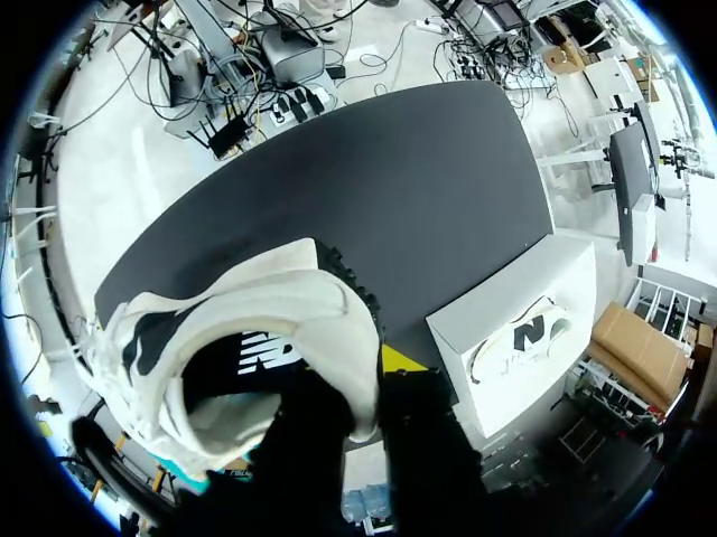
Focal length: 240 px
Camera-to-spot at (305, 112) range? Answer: About 85.6 centimeters.
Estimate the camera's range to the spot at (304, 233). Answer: About 36.5 centimeters.
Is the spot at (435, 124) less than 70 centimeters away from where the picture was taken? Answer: Yes.
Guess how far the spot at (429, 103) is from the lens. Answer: About 35.6 centimeters.
